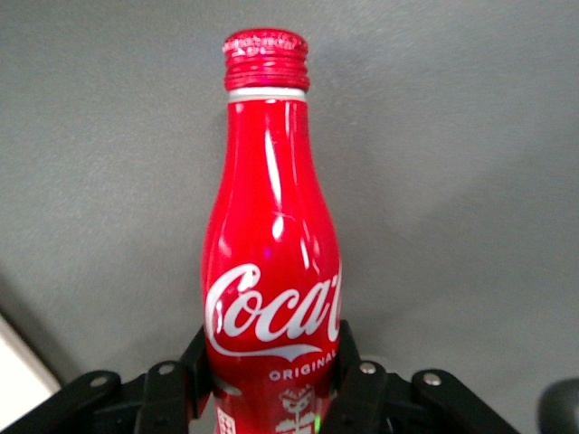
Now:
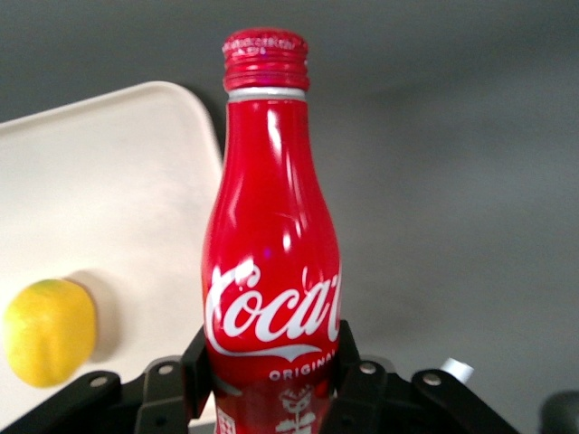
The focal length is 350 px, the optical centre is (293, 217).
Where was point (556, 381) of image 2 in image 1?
[461, 280]
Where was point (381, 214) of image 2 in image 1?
[90, 104]
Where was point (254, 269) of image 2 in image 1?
moved
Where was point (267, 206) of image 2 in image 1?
moved
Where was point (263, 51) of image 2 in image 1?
moved
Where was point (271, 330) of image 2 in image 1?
moved
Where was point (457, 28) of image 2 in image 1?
out of view
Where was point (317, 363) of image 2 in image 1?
moved
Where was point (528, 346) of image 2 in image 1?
[399, 241]
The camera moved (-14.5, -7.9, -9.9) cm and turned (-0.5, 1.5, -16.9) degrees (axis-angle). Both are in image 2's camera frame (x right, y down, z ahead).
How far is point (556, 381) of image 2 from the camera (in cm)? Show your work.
Match in image 1: (461, 280)
Lens distortion: small
With the camera's turn undone = (461, 280) rotated by (0.5, -1.5, 16.9) degrees = (425, 320)
Shift in x = 425 − 556 = -131 px
Pixels from centre = 425 − 293 = 132 px
Depth = (focal length × move right − pixels from centre × move ahead) ÷ shift = (350 × (-14.5) − 132 × (-9.9)) ÷ (-131) = (-5075 − (-1306.8)) ÷ (-131) = -3768.2 ÷ (-131) = 28.8 cm
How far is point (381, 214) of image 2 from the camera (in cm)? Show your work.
Match in image 1: (90, 104)
Lens distortion: small
With the camera's turn undone = (90, 104) rotated by (0.5, -1.5, 16.9) degrees = (120, 42)
Shift in x = 120 − 381 = -261 px
Pixels from centre = 120 − 293 = -173 px
Depth = (focal length × move right − pixels from centre × move ahead) ÷ shift = (350 × (-14.5) − (-173) × (-9.9)) ÷ (-261) = (-5075 − 1712.7) ÷ (-261) = -6787.7 ÷ (-261) = 26.0 cm
